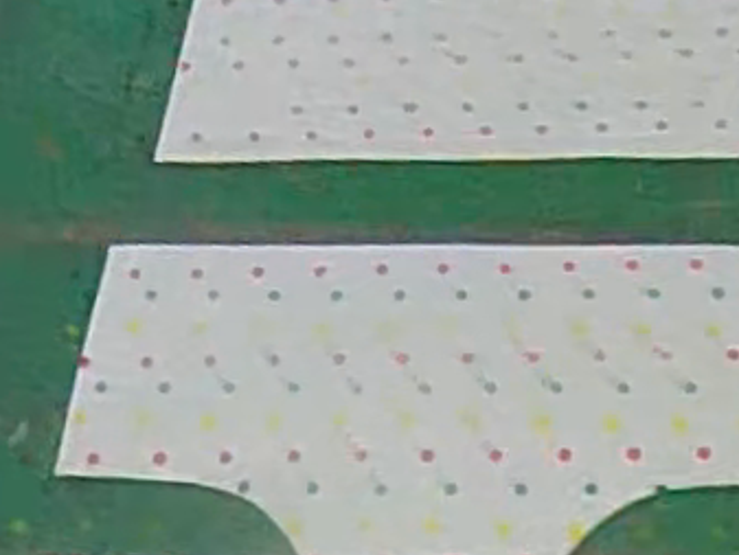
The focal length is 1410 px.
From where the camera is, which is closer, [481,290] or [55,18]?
[481,290]

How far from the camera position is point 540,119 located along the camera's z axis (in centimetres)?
70.4

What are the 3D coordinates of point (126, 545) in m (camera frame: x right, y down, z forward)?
(-0.101, 0.111, 0.605)

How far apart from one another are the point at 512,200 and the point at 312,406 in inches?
5.54

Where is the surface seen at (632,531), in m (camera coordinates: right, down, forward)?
(0.108, 0.104, 0.572)

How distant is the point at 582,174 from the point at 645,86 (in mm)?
64

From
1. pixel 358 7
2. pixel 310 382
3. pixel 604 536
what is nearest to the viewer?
pixel 604 536

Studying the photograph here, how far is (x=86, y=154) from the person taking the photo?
0.730m

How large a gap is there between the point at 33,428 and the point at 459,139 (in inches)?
9.57

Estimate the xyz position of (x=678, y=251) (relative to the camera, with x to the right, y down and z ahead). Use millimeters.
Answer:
(144, -12, 646)

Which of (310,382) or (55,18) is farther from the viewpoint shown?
(55,18)

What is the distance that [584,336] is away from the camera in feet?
2.050

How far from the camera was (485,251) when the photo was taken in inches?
25.85

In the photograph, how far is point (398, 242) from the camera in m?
0.668

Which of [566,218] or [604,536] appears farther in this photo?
[566,218]

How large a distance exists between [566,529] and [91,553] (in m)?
0.198

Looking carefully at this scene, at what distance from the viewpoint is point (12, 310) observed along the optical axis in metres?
0.679

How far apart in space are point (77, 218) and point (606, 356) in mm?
271

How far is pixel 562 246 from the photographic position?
65.3 centimetres

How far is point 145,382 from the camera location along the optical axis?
64.6 cm

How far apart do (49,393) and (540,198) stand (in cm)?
24.3

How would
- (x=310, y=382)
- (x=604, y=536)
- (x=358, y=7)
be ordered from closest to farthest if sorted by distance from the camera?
(x=604, y=536) → (x=310, y=382) → (x=358, y=7)

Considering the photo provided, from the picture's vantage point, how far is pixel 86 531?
610 millimetres
